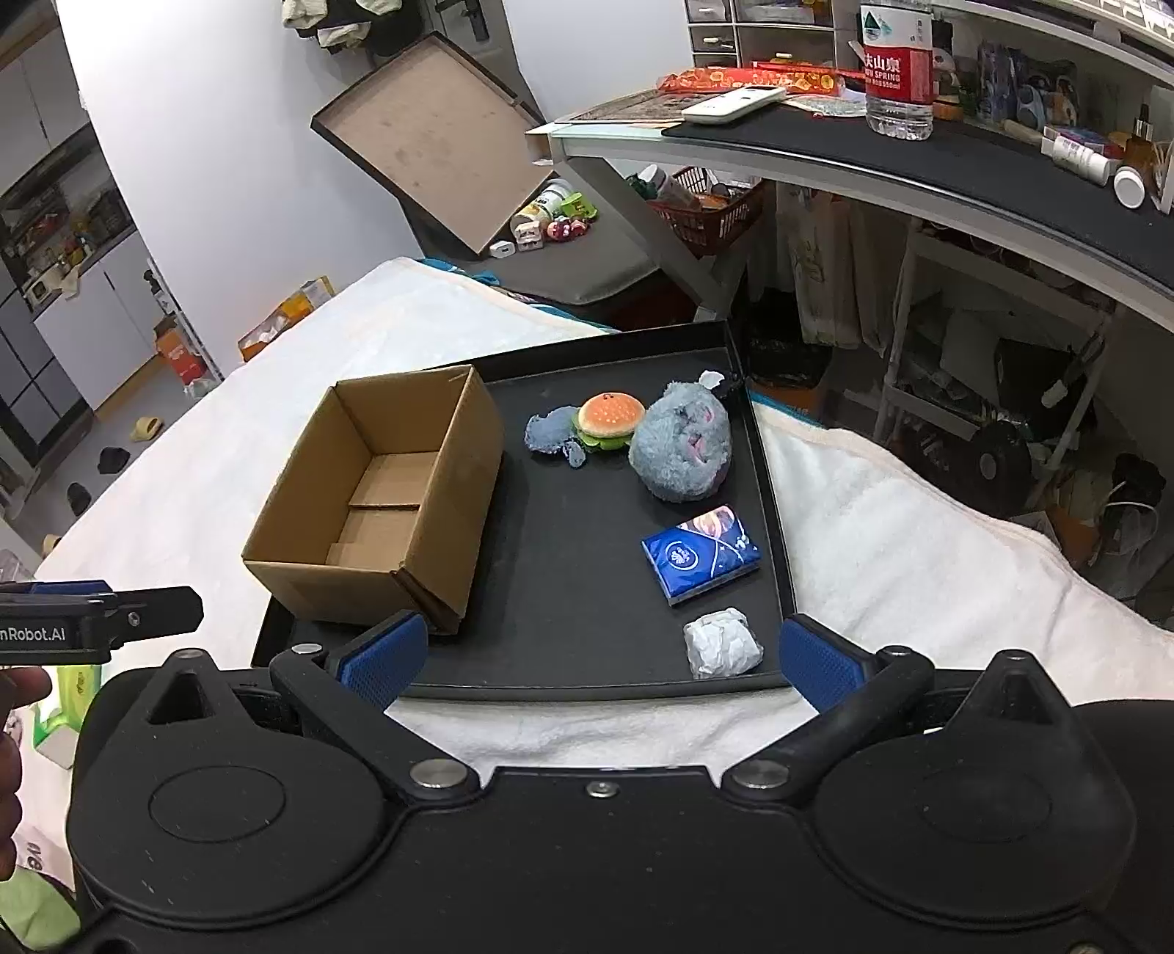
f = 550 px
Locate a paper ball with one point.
(723,644)
